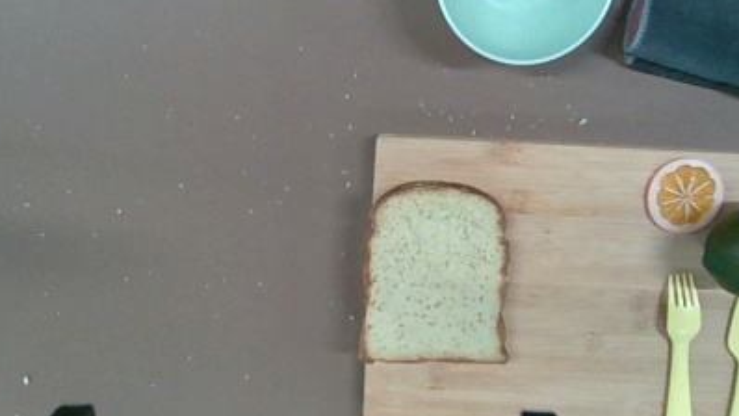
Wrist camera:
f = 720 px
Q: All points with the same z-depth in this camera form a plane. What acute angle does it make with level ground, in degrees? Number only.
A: 15
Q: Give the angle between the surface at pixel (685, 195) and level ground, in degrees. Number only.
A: 3
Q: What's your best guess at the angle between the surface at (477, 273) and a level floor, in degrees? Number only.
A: 2
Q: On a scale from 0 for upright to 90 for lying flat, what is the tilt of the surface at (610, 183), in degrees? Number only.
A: 90
